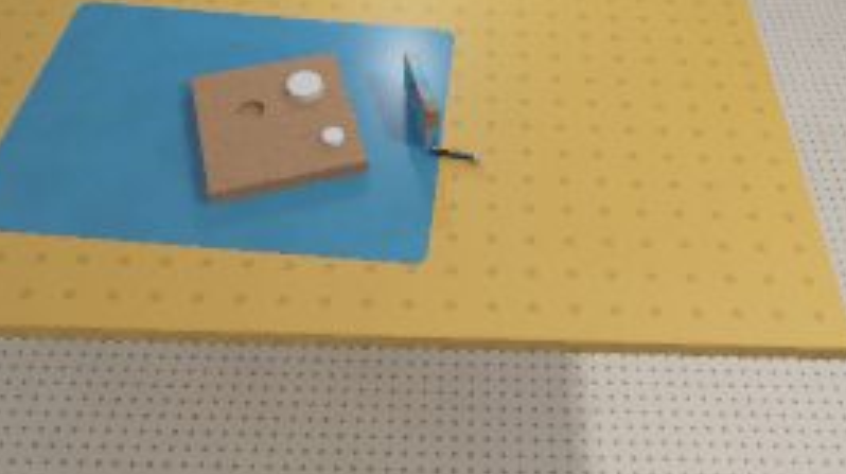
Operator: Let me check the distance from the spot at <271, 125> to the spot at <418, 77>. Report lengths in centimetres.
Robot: 19.3 centimeters
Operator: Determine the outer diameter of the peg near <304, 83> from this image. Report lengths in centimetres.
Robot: 4.4 centimeters
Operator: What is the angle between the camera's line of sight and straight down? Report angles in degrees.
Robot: 36 degrees
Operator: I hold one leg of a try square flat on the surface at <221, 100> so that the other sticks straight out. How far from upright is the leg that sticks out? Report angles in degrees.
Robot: 1 degree
